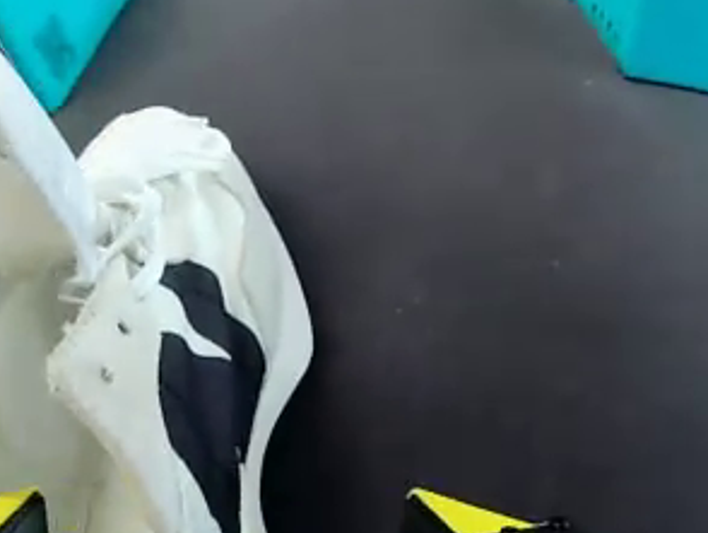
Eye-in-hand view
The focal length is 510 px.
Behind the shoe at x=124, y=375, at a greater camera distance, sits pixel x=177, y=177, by 75 mm.
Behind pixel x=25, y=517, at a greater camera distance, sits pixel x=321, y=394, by 120 mm.
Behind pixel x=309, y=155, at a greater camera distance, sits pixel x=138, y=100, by 50 mm.
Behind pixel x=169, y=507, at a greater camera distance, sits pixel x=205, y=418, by 30 mm.
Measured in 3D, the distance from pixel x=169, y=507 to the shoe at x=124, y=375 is 30 mm.
